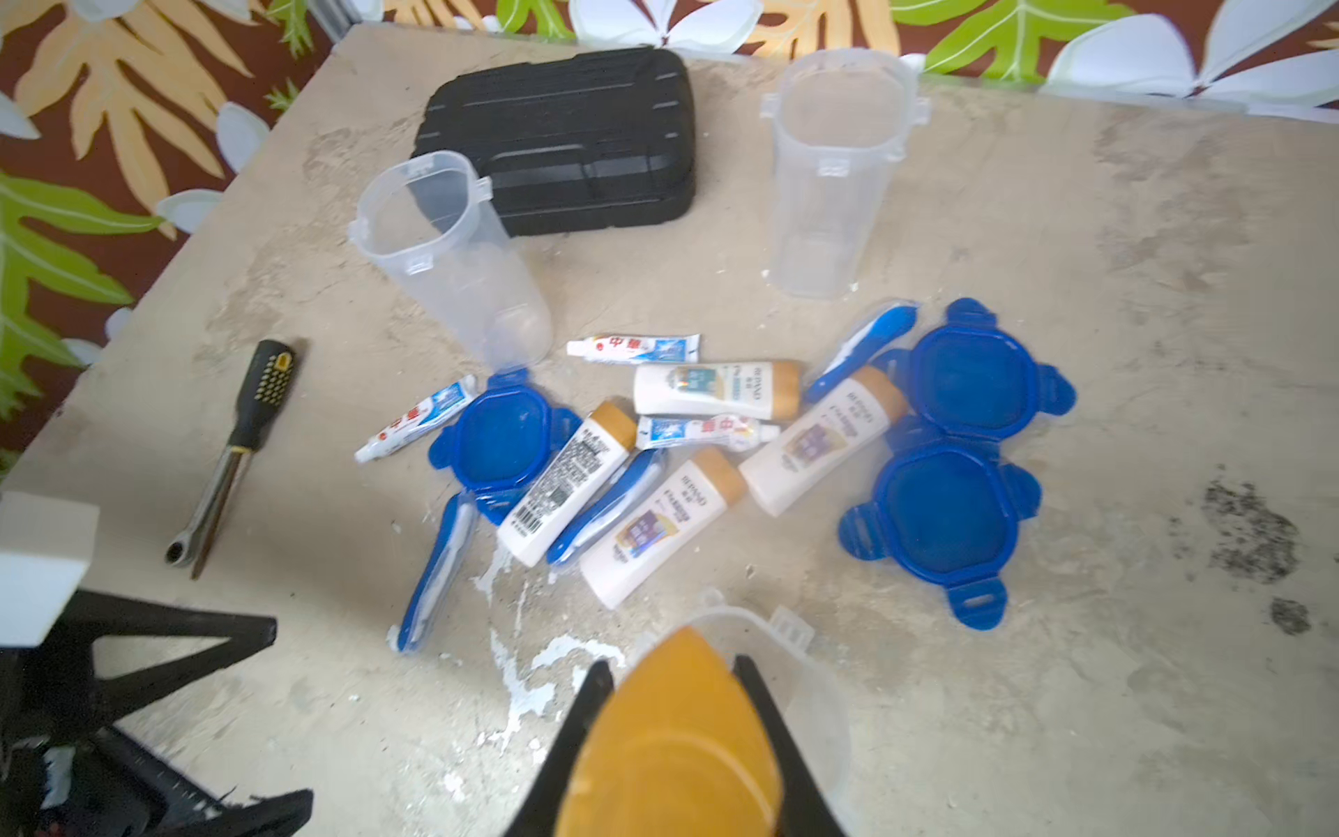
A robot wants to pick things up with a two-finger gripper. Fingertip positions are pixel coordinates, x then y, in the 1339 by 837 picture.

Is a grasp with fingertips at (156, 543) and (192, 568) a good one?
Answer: No

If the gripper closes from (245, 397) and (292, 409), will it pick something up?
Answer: Yes

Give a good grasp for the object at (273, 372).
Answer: [[227, 430], [281, 438]]

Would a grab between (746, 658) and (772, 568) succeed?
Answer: Yes

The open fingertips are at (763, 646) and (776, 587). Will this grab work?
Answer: Yes

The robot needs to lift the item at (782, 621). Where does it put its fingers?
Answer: [[759, 646], [782, 587]]

